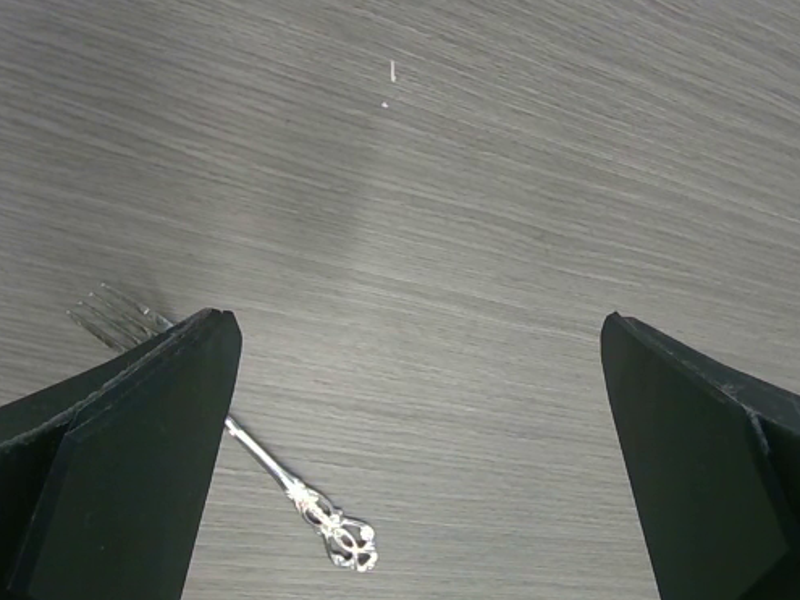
What is the depth value of the silver fork at <120, 322>?
[A] 61.2 cm [B] 42.1 cm [C] 29.0 cm
Answer:
[C] 29.0 cm
Is the silver fork at <120, 322> rightward of where the gripper currently is?
[A] No [B] Yes
Answer:
[A] No
